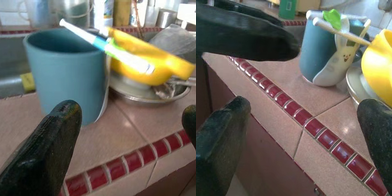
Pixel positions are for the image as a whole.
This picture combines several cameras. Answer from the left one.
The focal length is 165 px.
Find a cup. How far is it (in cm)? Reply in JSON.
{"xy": [67, 73], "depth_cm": 13.2}
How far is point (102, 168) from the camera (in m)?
0.154
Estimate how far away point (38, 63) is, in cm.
13.1
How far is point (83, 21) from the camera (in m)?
0.494
